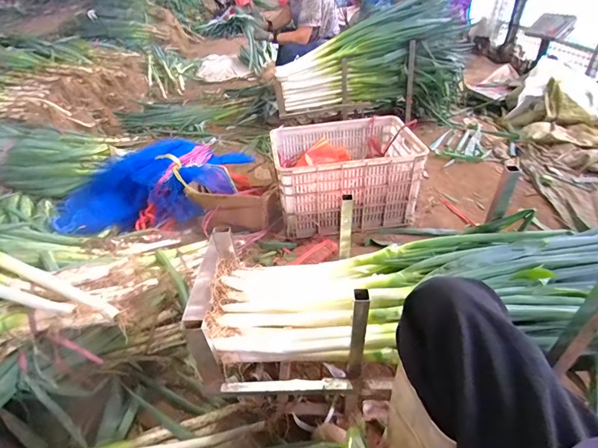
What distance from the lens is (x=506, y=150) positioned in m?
1.805

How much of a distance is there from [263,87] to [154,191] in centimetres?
159.7

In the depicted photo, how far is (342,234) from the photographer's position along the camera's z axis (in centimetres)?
86.3

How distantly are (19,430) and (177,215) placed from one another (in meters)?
0.790

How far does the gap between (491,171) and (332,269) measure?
1202 mm

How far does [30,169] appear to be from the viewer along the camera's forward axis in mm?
1391

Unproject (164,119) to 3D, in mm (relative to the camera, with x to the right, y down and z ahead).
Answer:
(-974, -758, 2516)

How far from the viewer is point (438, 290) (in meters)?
0.489

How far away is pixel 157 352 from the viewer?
95.2 centimetres

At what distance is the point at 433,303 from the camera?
487 mm

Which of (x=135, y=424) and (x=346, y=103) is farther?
(x=346, y=103)

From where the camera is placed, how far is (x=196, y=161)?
1479 mm

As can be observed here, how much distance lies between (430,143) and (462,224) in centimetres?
97.8

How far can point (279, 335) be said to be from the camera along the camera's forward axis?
2.529ft

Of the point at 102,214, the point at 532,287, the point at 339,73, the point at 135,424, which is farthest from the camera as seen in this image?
the point at 339,73

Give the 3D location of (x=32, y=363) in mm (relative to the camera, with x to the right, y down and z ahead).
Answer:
(-575, 302, 747)

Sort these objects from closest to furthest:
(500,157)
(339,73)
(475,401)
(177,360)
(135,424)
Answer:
(475,401) < (135,424) < (177,360) < (500,157) < (339,73)

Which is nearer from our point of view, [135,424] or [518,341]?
[518,341]

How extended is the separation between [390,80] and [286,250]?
1299 mm

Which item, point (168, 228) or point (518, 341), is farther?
point (168, 228)

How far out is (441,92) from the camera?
2108mm

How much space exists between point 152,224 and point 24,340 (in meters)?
0.743

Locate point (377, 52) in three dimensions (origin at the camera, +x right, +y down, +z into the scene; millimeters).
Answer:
(431, -937, 1897)
